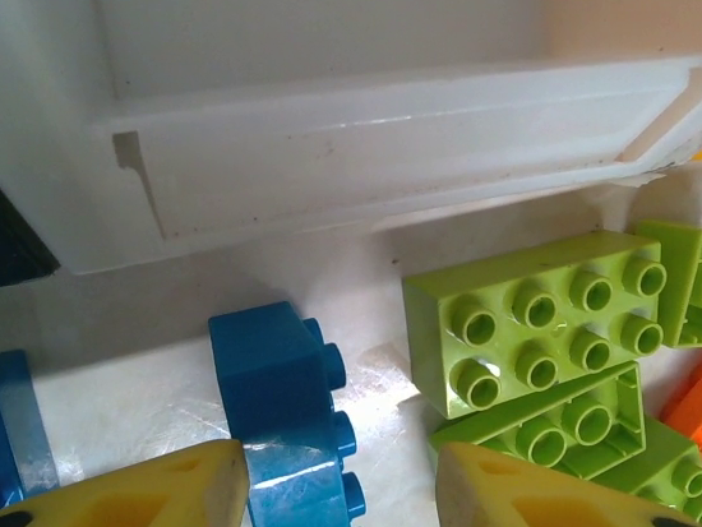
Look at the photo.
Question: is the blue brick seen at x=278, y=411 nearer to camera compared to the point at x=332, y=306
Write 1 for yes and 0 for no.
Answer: 1

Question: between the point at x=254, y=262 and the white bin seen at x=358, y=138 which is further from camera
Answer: the point at x=254, y=262

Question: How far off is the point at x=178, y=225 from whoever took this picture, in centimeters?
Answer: around 7.3 cm

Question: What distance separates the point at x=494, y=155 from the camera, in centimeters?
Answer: around 8.7 cm

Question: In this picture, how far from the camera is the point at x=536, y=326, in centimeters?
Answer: around 11.6 cm

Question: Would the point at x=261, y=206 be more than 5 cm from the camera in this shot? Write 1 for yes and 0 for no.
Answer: 1

